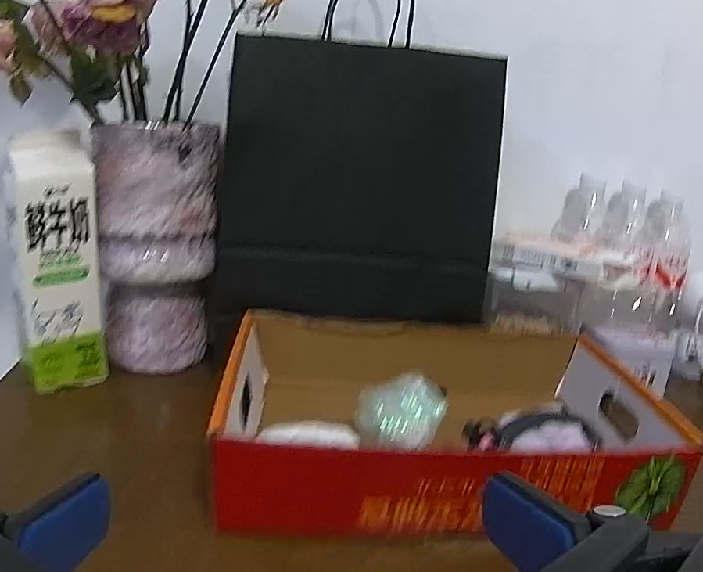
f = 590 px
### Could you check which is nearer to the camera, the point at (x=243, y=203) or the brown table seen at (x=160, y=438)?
the brown table seen at (x=160, y=438)

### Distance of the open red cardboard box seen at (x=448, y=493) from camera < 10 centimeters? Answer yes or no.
no

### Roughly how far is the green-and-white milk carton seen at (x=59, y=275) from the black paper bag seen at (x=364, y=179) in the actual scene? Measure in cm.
28.4 centimeters

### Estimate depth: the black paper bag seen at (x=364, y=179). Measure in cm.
52.3 centimeters

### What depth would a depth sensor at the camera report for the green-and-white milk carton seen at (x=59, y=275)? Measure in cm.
46.1 centimeters

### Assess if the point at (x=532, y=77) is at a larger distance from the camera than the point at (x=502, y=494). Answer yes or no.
yes

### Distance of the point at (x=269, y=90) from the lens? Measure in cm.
49.6 centimeters

